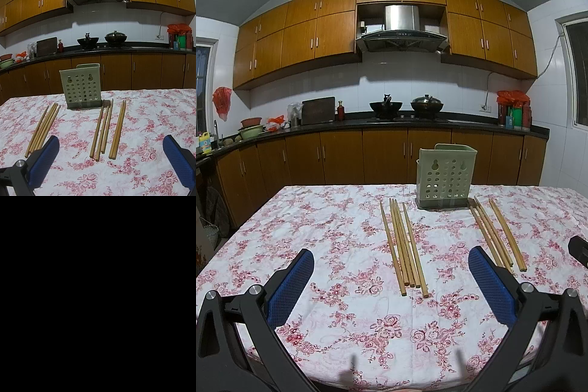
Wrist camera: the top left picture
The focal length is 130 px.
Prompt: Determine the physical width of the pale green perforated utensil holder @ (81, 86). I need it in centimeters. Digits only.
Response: 12.9

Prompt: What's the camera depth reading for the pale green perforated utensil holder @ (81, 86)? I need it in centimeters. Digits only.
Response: 40.8

